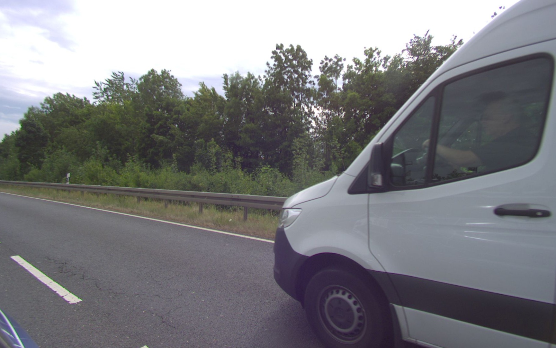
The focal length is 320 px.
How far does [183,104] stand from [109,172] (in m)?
10.9

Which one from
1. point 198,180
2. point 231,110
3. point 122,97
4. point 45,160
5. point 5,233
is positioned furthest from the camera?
point 122,97

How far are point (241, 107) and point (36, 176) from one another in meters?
18.4

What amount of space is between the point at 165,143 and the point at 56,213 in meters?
13.7

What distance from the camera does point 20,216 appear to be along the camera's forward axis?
10297 millimetres

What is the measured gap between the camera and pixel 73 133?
36.0m

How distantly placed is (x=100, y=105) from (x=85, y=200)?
27238 mm

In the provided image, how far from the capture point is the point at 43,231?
306 inches

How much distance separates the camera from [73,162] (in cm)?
2415

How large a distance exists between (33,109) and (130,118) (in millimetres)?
22786

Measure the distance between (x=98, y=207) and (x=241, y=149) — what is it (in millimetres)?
12745

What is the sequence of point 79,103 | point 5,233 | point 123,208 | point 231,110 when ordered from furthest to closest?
1. point 79,103
2. point 231,110
3. point 123,208
4. point 5,233

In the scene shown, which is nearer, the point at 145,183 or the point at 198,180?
the point at 198,180

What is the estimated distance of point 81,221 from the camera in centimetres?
912

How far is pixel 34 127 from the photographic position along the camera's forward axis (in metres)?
30.8

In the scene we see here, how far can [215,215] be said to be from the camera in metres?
10.0

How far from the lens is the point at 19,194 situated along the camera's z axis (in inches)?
803

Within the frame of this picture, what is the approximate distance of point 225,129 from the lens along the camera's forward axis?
74.5 ft

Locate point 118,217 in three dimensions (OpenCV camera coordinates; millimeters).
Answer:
(-4973, 1318, 9754)

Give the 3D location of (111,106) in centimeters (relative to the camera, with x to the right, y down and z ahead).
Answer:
(-1631, -636, 3024)

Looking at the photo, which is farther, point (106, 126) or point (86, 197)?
point (106, 126)

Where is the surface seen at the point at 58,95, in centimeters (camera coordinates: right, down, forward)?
(-3087, -1067, 4328)

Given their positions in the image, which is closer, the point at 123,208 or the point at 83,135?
the point at 123,208
